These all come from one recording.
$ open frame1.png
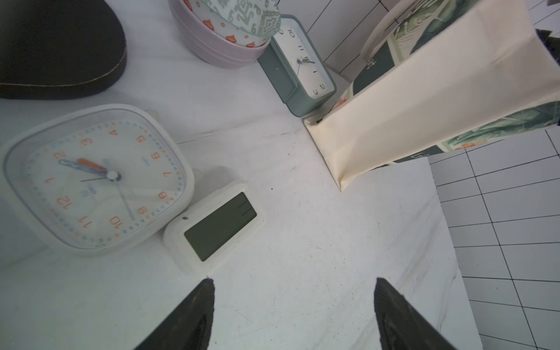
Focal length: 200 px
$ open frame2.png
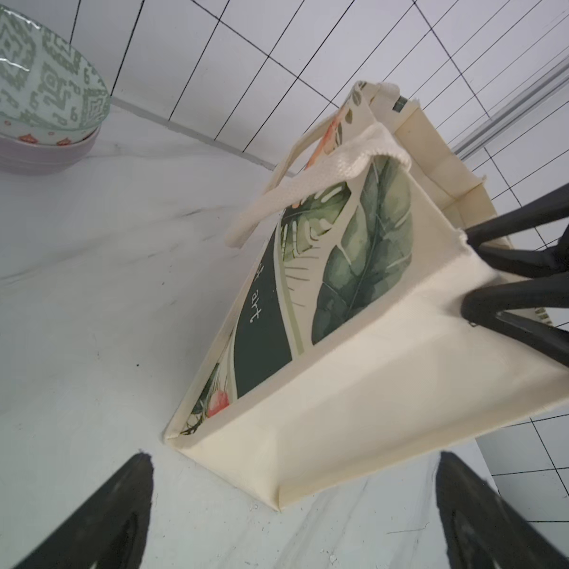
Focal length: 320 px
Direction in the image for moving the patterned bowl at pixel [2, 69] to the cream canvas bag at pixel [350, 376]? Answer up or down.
down
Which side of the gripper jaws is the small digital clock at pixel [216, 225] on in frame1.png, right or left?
left
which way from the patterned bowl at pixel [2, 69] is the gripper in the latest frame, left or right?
right
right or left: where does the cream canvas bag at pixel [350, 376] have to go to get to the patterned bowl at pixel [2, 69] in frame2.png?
left
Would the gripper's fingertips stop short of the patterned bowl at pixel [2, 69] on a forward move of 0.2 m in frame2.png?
yes
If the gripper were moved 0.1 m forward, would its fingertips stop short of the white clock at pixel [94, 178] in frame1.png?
no
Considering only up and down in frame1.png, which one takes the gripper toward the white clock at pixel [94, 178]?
up
